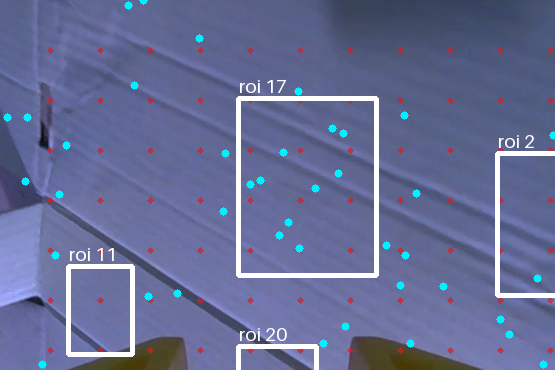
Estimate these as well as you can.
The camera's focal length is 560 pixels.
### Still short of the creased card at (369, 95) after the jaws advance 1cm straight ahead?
Yes

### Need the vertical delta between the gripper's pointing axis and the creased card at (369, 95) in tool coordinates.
3.8cm up

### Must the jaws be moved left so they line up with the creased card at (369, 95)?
No

